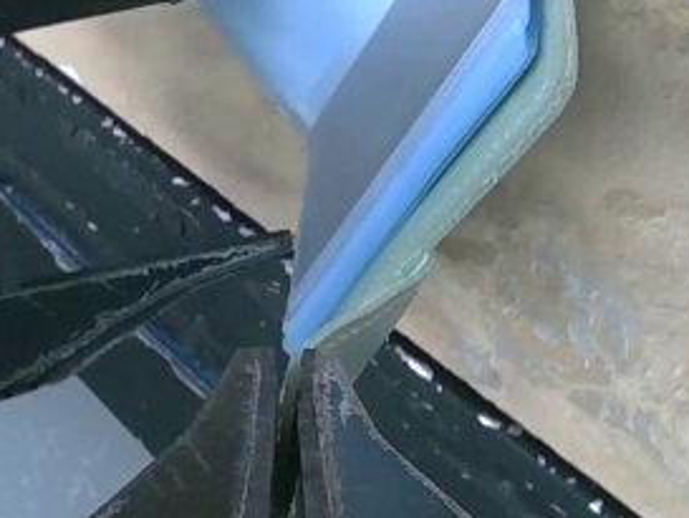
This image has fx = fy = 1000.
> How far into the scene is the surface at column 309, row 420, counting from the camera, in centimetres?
11.5 cm.
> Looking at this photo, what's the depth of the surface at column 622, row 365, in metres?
0.228 m.
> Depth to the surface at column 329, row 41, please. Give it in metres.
0.249 m.
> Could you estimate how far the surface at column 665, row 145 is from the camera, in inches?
8.1 in.
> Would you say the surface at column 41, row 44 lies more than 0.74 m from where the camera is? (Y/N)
N.
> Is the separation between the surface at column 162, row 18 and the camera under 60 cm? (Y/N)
Y.
